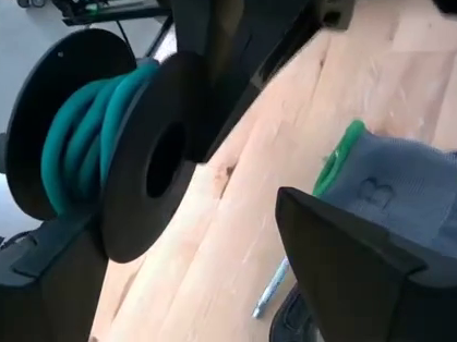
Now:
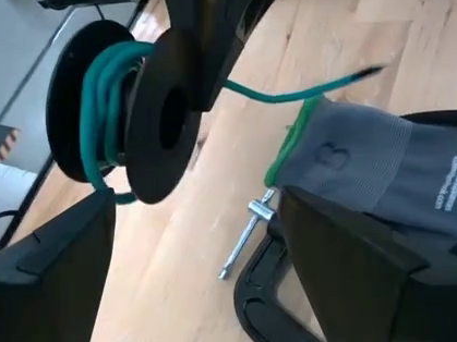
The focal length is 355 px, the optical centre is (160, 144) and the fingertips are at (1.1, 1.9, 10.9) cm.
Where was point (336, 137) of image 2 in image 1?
[379, 172]
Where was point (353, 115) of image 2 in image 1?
[397, 150]
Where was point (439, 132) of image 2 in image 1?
out of view
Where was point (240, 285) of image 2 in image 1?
[276, 327]
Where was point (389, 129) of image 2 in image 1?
[438, 165]
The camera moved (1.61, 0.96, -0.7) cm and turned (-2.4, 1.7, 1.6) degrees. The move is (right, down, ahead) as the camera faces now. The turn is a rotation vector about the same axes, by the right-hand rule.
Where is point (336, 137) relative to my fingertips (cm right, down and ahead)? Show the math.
Same point in image 1: (379, 172)
Lens distortion: small
Corrected for the turn = (379, 172) rotated by (2.4, -1.7, -1.6) degrees = (365, 151)
Disparity in x = 365 - 336 = 29 px
Pixels from centre = 365 - 160 = 205 px
Depth = (focal length * move right - pixels from centre * move ahead) / disparity = (355 * 1.61 - 205 * (-0.7)) / 29 = (571.55 - (-143.5)) / 29 = 715.05 / 29 = 24.7 cm
Right of the camera = (x - centre x) * depth / focal length = (336 - 160) * 24.7 / 355 = 12.2 cm
Down from the camera = (y - centre y) * depth / focal length = (137 - 144) * 24.7 / 355 = -0.5 cm
From the fingertips = (right, down, depth) - fingertips = (12.2, -0.5, 24.7) - (1.1, 1.9, 10.9) = (11.1, -2.4, 13.8) cm
If I closed now, would that point be between the fingertips? no
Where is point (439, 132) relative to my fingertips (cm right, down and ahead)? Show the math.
Same point in image 1: out of view, so can't triangulate
Depth by eye: about 20.9 cm
Right of the camera: about 16.6 cm
Down from the camera: about -0.7 cm
From the fingertips = (right, down, depth) - fingertips = (16.6, -0.7, 20.9) - (1.1, 1.9, 10.9) = (15.5, -2.6, 10.0) cm
If I closed now, would that point be between the fingertips? no
